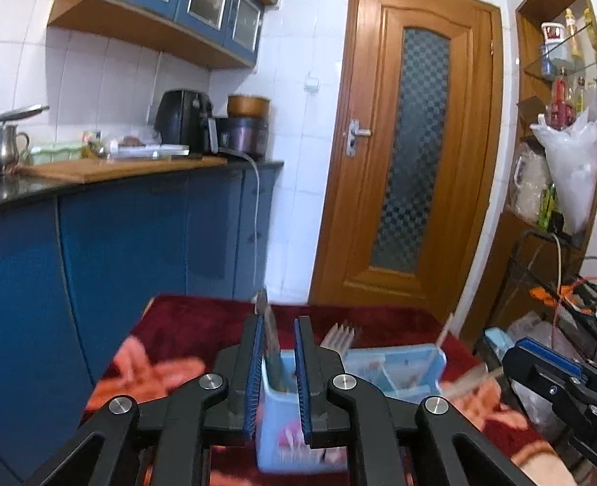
How far off is the surface at (208,29) from whoever took this picture in mm? Tell me briefly.
Answer:
Roughly 978 mm.
How far is the surface at (118,376) from where the picture was taken in mm? Tell me briefly.
Answer:
I'd say 294 mm.
Please tell me the depth of the surface at (222,224) as seen from the camera. I need it in mm. Tell me briefly.
Answer:
1166 mm from the camera.
Which object has the greater depth, the surface at (414,382) or the surface at (288,276)? Tell me briefly.
Answer:
The surface at (288,276).
please estimate depth for the surface at (143,168)
I need it in mm. Tell me briefly.
Answer:
Maybe 623 mm.
Find out if the surface at (397,284) is farther than 2900 mm from the camera
Yes or no?
Answer:
No.
In three-dimensional space, how far apart are the surface at (288,276) and the surface at (143,168) in mm? Tell me briefly.
Answer:
Close to 1237 mm.
